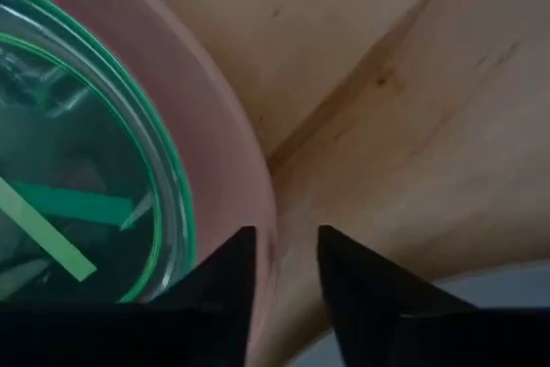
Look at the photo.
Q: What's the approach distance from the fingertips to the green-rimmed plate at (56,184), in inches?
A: I'd say 0.9 inches.
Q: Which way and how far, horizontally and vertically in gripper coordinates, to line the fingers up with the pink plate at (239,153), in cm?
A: Move 1.8 centimetres left and 2.7 centimetres up.
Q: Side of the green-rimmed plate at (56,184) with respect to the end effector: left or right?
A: Hmm, left.
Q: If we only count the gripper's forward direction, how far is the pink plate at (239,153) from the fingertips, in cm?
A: Something like 1.5 centimetres.
